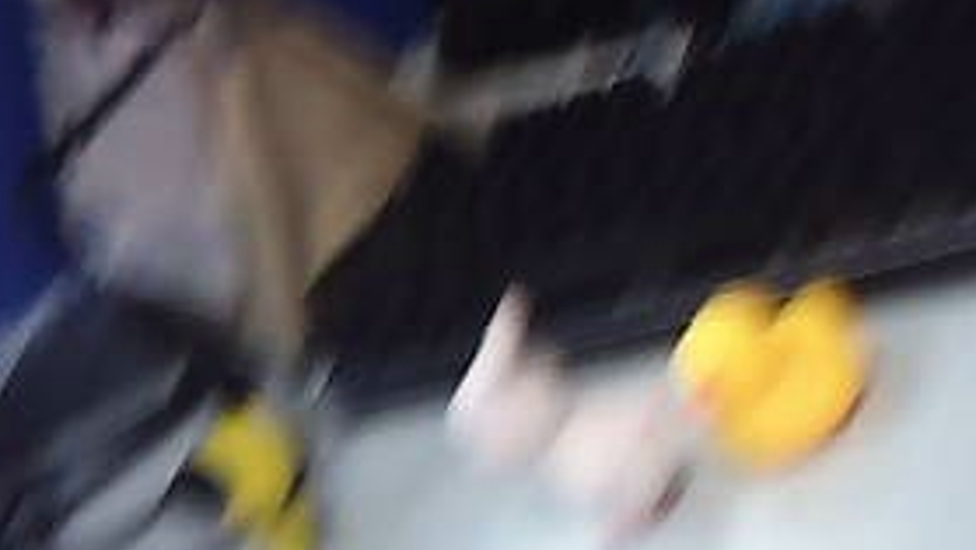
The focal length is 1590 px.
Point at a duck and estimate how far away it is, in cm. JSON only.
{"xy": [774, 369], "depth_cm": 41.0}
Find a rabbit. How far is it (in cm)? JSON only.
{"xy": [564, 422], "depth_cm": 42.2}
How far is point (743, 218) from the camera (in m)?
0.468
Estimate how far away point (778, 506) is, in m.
0.408
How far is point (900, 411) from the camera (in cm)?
41.6
